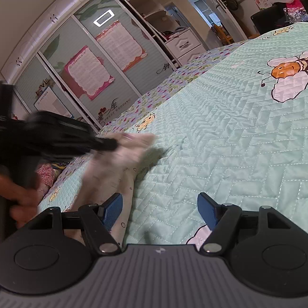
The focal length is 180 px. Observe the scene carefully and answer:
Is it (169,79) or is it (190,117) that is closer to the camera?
(190,117)

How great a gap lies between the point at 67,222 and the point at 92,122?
7.669 ft

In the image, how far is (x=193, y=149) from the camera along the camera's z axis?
222 millimetres

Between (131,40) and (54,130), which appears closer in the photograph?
(54,130)

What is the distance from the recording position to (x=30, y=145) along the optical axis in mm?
158

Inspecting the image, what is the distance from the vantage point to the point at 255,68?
28.0 cm

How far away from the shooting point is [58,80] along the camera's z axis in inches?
77.16

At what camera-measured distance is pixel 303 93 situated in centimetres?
13.8

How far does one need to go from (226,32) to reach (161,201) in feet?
14.049

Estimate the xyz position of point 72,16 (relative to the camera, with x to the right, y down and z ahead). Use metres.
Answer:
(-1.075, -1.763, 1.570)

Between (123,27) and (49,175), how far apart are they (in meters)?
1.821

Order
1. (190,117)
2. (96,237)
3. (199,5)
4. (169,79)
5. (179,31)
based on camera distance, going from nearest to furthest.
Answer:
(96,237) < (190,117) < (169,79) < (179,31) < (199,5)

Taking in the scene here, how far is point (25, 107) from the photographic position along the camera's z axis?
2.083m

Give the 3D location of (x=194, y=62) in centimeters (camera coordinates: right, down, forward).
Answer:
(25.6, -58.4, 100.3)

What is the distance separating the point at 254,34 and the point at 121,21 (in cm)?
171.6

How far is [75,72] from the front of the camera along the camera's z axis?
1931mm

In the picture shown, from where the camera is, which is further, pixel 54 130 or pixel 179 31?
pixel 179 31

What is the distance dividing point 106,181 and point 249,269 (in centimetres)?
19.5

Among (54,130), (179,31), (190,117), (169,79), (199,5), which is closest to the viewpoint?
(54,130)

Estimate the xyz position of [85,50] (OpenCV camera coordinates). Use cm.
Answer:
(-86.3, -128.4, 181.2)

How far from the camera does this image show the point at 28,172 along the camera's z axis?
0.529 feet

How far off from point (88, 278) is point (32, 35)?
9.392ft

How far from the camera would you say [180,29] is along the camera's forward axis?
1.753 m
